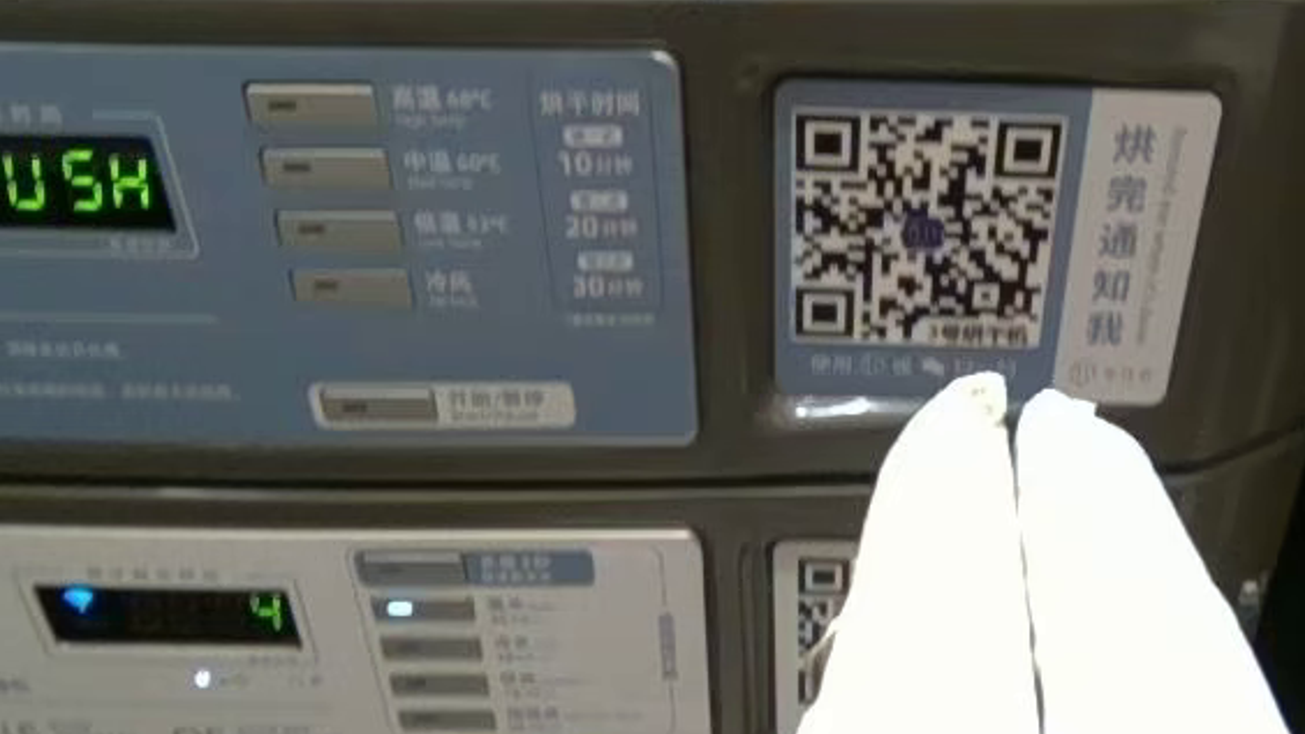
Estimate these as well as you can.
Question: To grasp the QR sticker at [917, 184], what opening width is needed? (Unit: metres) No need to be exact.
Answer: I'd estimate 0.06 metres.

Question: What depth does the camera see the QR sticker at [917, 184] at? (Unit: metres) No need to be exact.
Answer: I'd estimate 0.35 metres.

